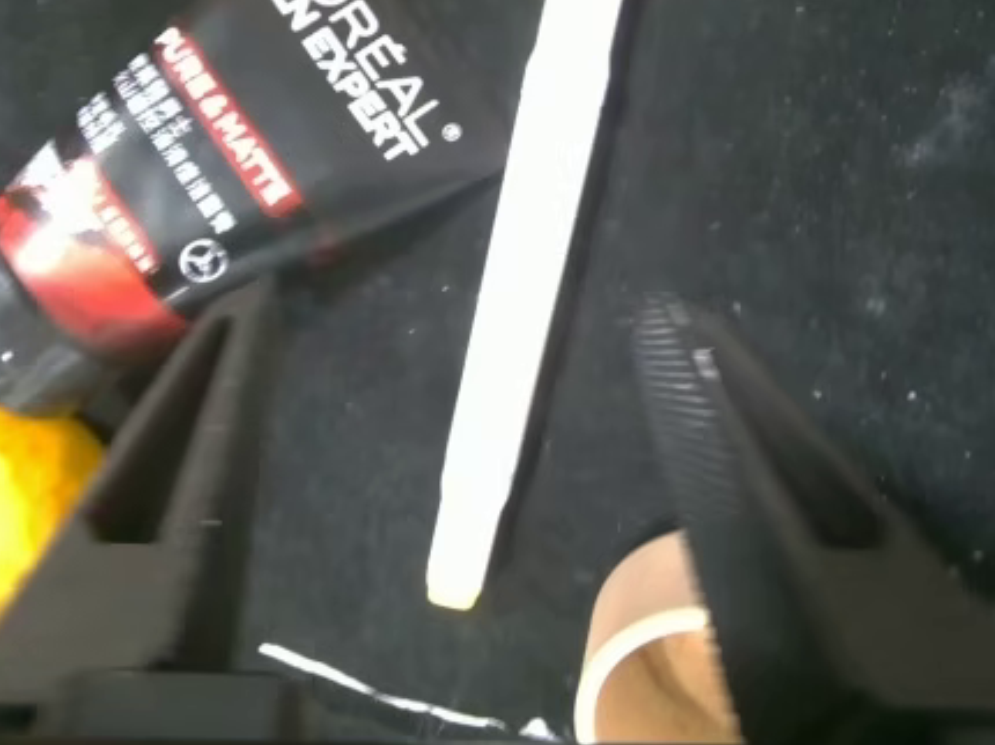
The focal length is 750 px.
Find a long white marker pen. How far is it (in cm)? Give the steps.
Location: (563, 91)
Edges: (489, 253), (564, 270)
Apparent size = sqrt((564 - 489)^2 + (270 - 253)^2) = 77 px
Real size: about 1.6 cm
Distance from the camera = focal length * real size / apparent size = 750 * 1.6 / 77 = 15.6 cm
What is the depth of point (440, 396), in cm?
17.9
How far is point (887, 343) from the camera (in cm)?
14.4
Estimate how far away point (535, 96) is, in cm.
14.6
